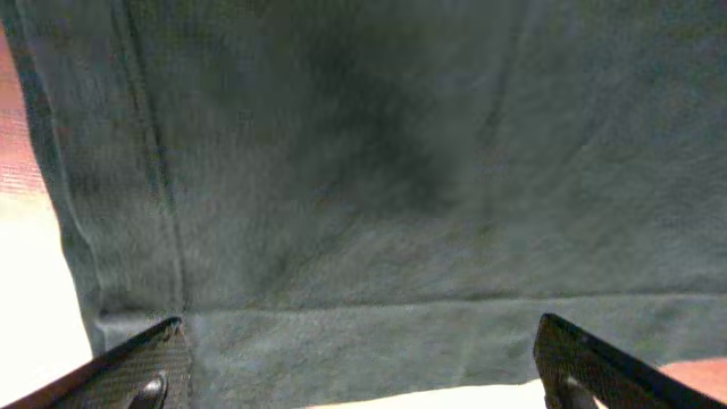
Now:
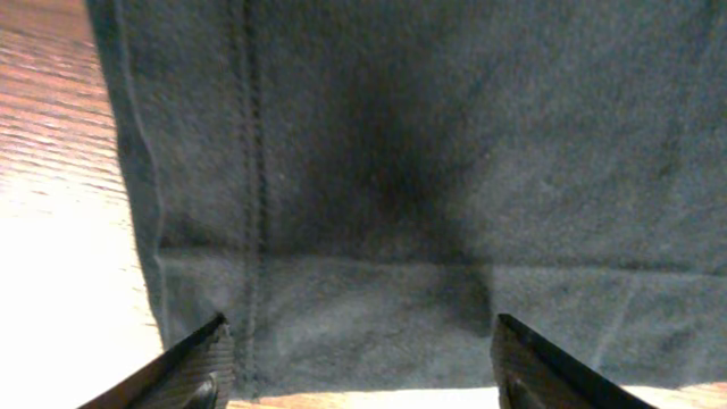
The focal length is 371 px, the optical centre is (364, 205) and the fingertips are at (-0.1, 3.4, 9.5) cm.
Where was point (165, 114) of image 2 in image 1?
[99, 218]
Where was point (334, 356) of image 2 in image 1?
[253, 384]
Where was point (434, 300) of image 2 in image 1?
[328, 334]
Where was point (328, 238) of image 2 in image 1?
[237, 295]
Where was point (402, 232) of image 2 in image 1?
[294, 287]
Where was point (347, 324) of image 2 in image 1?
[260, 359]
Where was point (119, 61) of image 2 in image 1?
[60, 185]
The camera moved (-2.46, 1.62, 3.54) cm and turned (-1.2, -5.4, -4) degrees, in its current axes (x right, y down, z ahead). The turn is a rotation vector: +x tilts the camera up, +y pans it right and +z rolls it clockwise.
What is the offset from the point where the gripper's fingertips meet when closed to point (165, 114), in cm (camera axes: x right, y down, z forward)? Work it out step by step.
In image 1: (99, 218)
Lens distortion: small
Without the rotation = (99, 218) rotated by (1.2, 5.4, 4) degrees = (149, 193)
Disparity in y = 193 − 114 = 79 px
Pixels from centre = 193 − 205 = -12 px
Depth = (focal length × move down − pixels from centre × move ahead) / disparity = (371 × 1.62 − (-12) × 3.54) / 79 = (601.02 − (-42.48)) / 79 = 643.5 / 79 = 8.1 cm
Right of the camera = (x − centre x) × depth / focal length = (165 − 364) × 8.1 / 371 = -4.3 cm
Down from the camera = (y − centre y) × depth / focal length = (114 − 205) × 8.1 / 371 = -2.0 cm
Offset = (right, down, depth) − fingertips = (-4.3, -2.0, 8.1) − (-0.1, 3.4, 9.5) = (-4.2, -5.4, -1.4) cm
Between the fingers? no
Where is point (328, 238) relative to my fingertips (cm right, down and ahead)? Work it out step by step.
In image 1: (237, 295)
Lens distortion: small
Without the rotation = (237, 295) rotated by (1.2, 5.4, 4) degrees = (270, 277)
Disparity in x = 270 − 328 = -58 px
Pixels from centre = 270 − 364 = -94 px
Depth = (focal length × move right − pixels from centre × move ahead) / disparity = (371 × (-2.46) − (-94) × 3.54) / (-58) = (-912.66 − (-332.76)) / (-58) = -579.9 / (-58) = 10.0 cm
Right of the camera = (x − centre x) × depth / focal length = (328 − 364) × 10.0 / 371 = -1.0 cm
Down from the camera = (y − centre y) × depth / focal length = (238 − 205) × 10.0 / 371 = 0.9 cm
Offset = (right, down, depth) − fingertips = (-1.0, 0.9, 10.0) − (-0.1, 3.4, 9.5) = (-0.9, -2.5, 0.5) cm
Between the fingers? no
